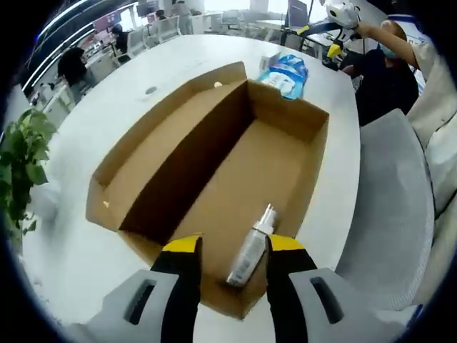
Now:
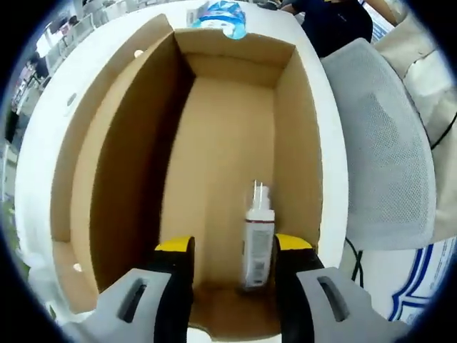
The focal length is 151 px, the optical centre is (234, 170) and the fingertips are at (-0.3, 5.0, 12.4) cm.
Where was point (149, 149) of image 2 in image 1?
[205, 158]
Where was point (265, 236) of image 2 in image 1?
[260, 243]
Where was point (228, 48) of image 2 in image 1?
[281, 104]
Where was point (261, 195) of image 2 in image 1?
[269, 215]
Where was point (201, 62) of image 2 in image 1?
[261, 109]
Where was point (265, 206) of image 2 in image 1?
[269, 223]
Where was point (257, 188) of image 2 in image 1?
[268, 209]
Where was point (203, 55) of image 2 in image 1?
[263, 104]
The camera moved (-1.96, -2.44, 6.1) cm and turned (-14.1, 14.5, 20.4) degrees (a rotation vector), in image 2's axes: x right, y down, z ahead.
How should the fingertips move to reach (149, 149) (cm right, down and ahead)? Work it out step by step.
In image 1: (205, 158)
Lens distortion: too large to triangulate
Estimated depth ≈ 14.1 cm
Right of the camera ≈ -9.0 cm
Down from the camera ≈ -2.2 cm
Offset = (right, down, depth) - fingertips = (-9.0, -2.2, 14.1) - (-0.3, 5.0, 12.4) = (-8.7, -7.2, 1.7) cm
Would the fingertips close on that exact spot? no
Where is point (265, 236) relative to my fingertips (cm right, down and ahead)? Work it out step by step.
In image 1: (260, 243)
Lens distortion: small
Corrected for the turn = (260, 243) rotated by (14.1, -14.5, -20.4) degrees = (237, 195)
Parallax in y = 195 - 236 = -41 px
Pixels from centre = 195 - 170 = 25 px
Depth = (focal length × move down - pixels from centre × move ahead) / parallax = (151 × (-2.44) - 25 × 6.1) / (-41) = (-368.44 - 152.5) / (-41) = -520.94 / (-41) = 12.7 cm
Right of the camera ≈ 2.9 cm
Down from the camera ≈ 6.1 cm
Offset = (right, down, depth) - fingertips = (2.9, 6.1, 12.7) - (-0.3, 5.0, 12.4) = (3.2, 1.1, 0.3) cm
Would the fingertips close on that exact spot? maybe
